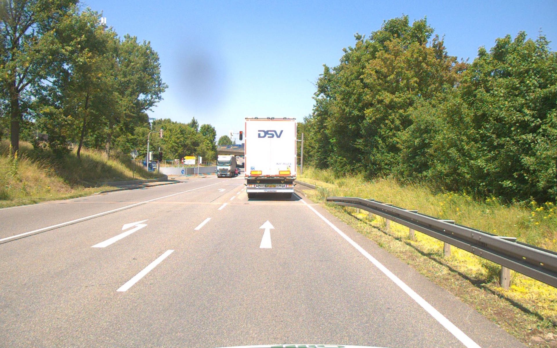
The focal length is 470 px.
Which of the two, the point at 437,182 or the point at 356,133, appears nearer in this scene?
the point at 437,182

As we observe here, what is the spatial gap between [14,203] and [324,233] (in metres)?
13.7

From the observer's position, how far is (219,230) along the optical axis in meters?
11.7

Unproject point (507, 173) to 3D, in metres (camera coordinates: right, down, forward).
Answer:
(6.34, 0.06, 13.24)

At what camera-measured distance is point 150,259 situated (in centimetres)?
788

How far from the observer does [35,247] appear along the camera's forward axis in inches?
347

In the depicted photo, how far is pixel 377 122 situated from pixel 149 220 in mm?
19654

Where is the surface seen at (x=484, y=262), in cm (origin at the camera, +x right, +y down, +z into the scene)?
(282, 122, 656)

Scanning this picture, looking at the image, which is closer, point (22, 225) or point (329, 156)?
point (22, 225)

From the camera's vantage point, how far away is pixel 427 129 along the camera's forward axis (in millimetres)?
21447

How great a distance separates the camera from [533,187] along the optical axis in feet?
40.1

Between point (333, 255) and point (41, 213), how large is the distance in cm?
1148

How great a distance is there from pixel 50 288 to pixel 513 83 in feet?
42.9

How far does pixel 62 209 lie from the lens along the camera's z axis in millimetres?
17337

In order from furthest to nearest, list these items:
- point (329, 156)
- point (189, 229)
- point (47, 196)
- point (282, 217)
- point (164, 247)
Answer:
point (329, 156) → point (47, 196) → point (282, 217) → point (189, 229) → point (164, 247)

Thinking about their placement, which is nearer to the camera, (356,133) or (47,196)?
(47,196)

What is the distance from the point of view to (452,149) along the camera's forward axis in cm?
1724

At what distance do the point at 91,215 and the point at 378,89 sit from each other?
65.0 feet

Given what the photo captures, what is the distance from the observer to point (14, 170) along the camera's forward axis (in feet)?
85.8

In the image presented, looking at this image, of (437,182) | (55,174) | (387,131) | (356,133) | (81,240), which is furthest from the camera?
(356,133)

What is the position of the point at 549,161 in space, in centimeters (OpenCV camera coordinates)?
(642, -23, 1130)

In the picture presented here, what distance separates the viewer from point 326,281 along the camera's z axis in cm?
646

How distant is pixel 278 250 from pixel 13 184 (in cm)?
2140
